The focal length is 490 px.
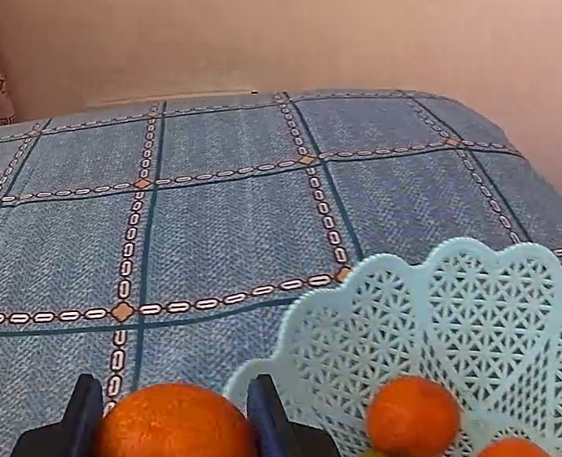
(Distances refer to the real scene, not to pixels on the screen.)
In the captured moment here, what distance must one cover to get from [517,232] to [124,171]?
29.9 cm

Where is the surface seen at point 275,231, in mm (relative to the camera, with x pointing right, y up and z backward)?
(-3, -2, -303)

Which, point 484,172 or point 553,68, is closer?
point 484,172

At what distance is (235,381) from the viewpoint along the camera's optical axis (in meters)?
0.163

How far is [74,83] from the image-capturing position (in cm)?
103.6

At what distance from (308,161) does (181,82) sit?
791 millimetres

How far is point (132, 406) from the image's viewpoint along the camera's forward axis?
0.314ft

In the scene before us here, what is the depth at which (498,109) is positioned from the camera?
115.3 cm

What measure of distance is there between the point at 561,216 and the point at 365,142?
0.555 ft

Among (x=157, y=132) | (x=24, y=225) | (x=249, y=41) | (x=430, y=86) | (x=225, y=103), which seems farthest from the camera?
(x=430, y=86)

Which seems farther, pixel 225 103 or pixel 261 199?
pixel 225 103

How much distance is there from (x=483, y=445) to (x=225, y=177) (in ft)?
0.836

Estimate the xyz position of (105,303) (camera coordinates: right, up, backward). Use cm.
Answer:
(-9.9, -4.3, -26.0)

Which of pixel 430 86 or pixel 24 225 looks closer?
pixel 24 225

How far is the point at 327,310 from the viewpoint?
19.9cm

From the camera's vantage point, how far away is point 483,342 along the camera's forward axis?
0.214 meters

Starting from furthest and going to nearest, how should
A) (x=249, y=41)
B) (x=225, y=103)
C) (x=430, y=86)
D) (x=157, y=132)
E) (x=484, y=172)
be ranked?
1. (x=430, y=86)
2. (x=249, y=41)
3. (x=225, y=103)
4. (x=157, y=132)
5. (x=484, y=172)

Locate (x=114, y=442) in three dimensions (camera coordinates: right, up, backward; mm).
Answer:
(-33, -44, -89)

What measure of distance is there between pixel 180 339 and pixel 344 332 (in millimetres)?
89

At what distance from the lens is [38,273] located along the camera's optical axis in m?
0.276

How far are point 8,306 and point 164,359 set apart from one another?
0.356 feet

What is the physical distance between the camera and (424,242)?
292mm

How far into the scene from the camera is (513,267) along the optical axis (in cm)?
21.1
